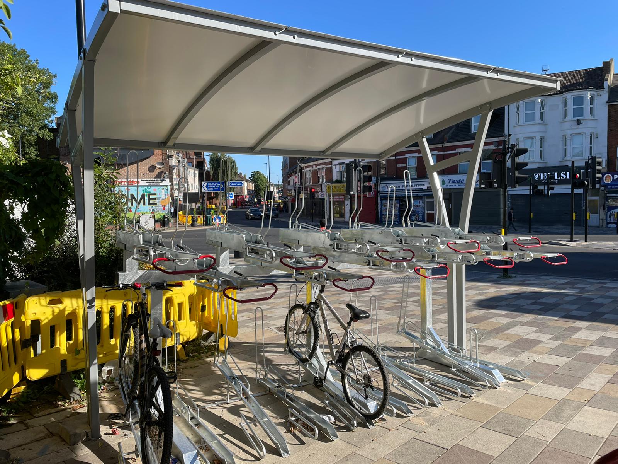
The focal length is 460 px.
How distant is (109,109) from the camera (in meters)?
4.66

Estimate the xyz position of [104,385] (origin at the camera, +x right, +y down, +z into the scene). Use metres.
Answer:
(-2.32, 1.73, 5.20)

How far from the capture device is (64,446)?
3.95 meters

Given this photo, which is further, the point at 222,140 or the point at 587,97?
the point at 587,97

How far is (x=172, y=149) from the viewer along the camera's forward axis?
6027 millimetres

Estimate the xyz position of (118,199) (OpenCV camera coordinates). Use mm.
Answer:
(-3105, -526, 7496)

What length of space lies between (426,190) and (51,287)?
32.9 metres

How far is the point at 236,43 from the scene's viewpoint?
3541mm

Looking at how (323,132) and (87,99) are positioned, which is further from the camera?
(323,132)

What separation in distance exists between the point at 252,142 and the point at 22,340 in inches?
140

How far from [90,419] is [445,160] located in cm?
486

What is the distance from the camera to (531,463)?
361 cm

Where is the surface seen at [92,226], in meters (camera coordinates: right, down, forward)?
(-1.83, -0.05, 3.88)

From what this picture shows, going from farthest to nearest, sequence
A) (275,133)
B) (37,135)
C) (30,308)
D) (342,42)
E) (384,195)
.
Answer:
(384,195), (37,135), (275,133), (30,308), (342,42)

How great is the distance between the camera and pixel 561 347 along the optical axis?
673cm

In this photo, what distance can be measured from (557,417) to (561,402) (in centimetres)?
41

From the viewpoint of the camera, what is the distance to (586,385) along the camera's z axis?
206 inches

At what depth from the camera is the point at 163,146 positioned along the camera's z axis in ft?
19.6

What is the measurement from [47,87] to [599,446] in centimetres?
3176

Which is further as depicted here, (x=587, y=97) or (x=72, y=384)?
(x=587, y=97)

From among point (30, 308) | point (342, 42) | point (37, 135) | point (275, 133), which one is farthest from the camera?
point (37, 135)

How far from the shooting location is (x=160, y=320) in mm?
3943

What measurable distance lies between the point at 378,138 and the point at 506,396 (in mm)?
3744
